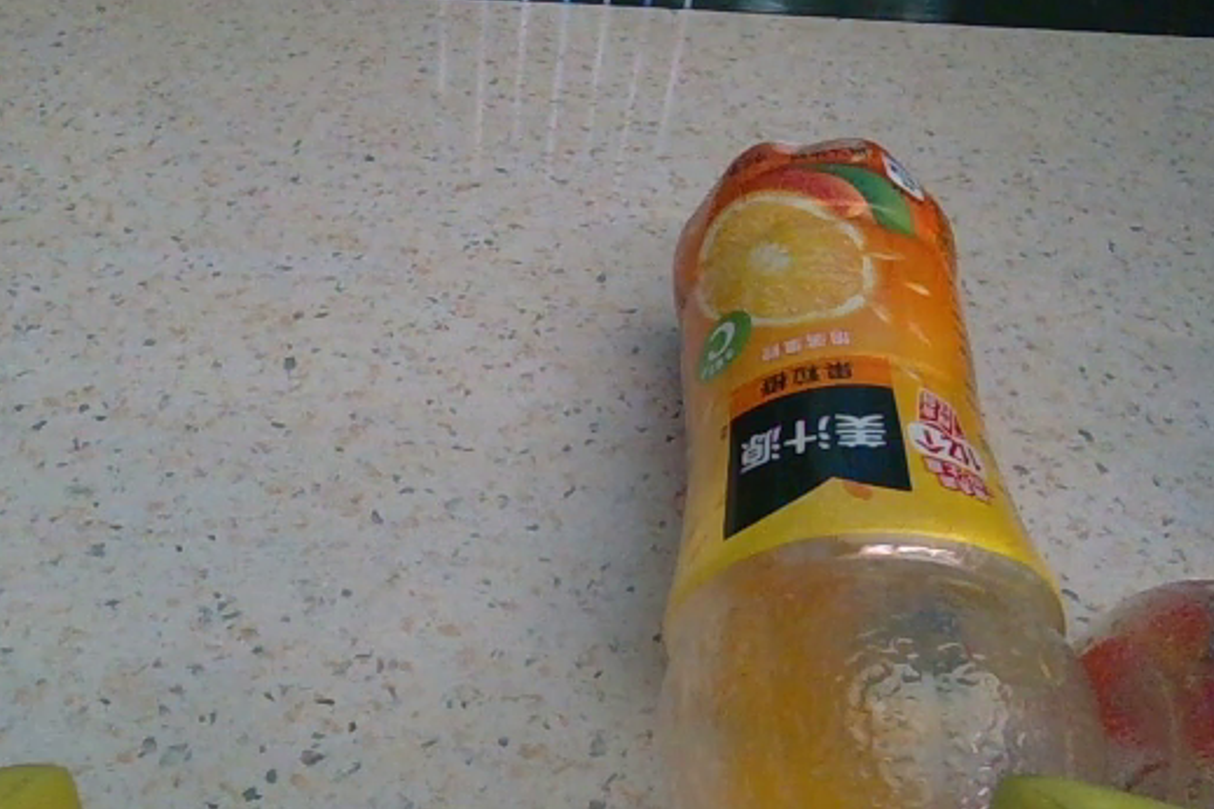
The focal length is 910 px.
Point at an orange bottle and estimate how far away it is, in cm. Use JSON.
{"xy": [873, 662], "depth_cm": 12.6}
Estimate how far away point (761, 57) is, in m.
0.380
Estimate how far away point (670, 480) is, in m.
0.220
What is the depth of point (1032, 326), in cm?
27.0
